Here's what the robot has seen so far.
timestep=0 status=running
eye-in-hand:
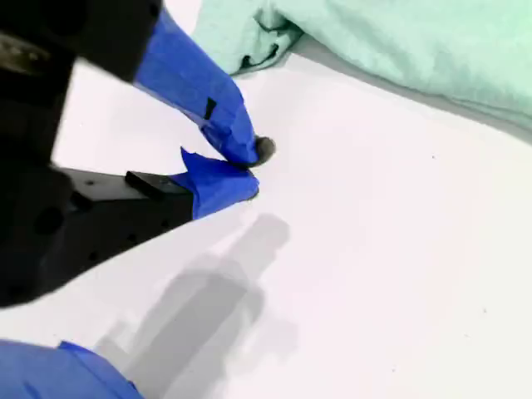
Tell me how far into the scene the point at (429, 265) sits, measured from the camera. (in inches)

around 4.5 inches

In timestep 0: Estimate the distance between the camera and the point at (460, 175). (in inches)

around 4.9 inches

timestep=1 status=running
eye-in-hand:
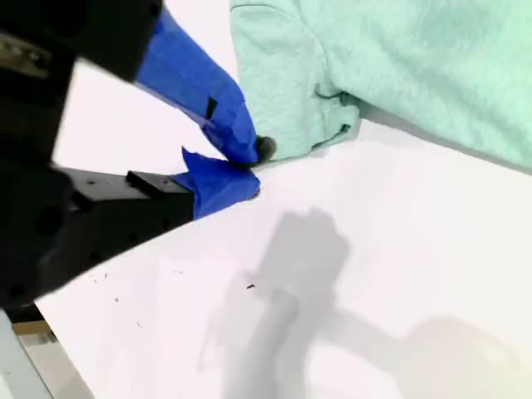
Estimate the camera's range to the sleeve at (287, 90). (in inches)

around 6.6 inches

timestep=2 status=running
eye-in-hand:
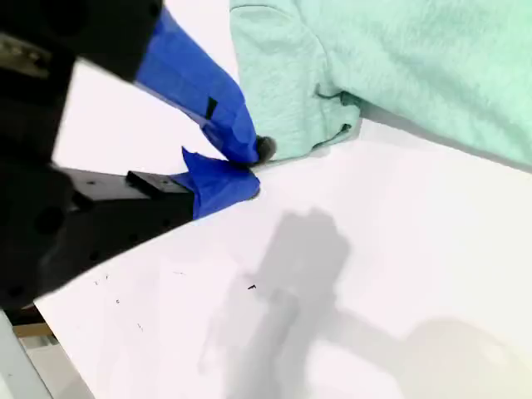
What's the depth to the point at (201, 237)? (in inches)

around 7.7 inches

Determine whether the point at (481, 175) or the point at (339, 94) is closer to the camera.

the point at (481, 175)

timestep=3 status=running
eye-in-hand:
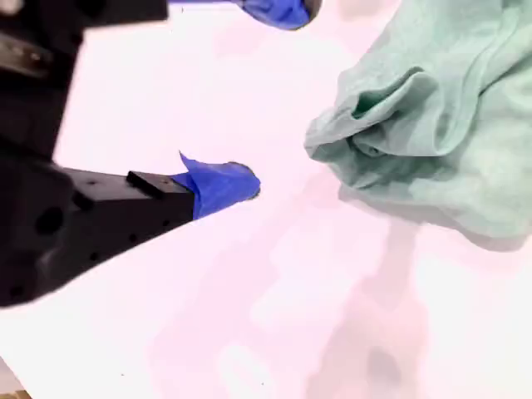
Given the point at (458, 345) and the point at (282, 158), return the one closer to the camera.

the point at (458, 345)

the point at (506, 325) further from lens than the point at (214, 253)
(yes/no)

no

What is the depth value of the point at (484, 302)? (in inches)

around 5.2 inches

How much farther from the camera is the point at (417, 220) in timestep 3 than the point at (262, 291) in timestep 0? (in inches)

0.8 inches

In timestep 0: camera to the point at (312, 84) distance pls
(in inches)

around 6.7 inches

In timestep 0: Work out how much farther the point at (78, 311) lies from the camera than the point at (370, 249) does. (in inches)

around 1.6 inches

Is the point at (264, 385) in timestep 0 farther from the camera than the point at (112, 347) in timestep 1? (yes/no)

no

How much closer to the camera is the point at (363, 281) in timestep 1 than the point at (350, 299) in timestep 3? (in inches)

1.3 inches

